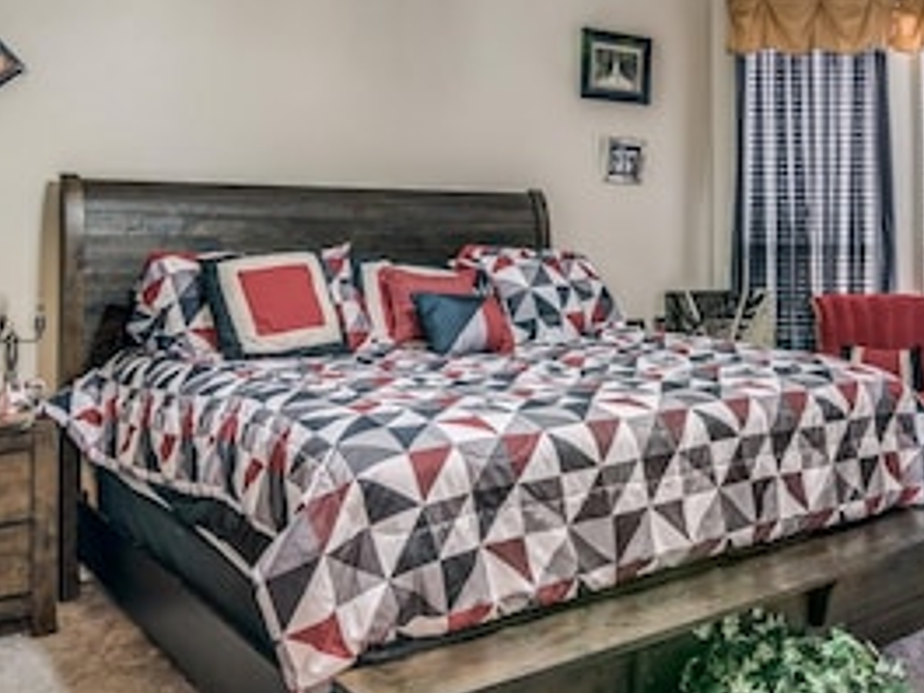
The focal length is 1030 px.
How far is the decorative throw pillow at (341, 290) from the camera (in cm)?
373.2
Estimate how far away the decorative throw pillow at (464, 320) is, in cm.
366.4
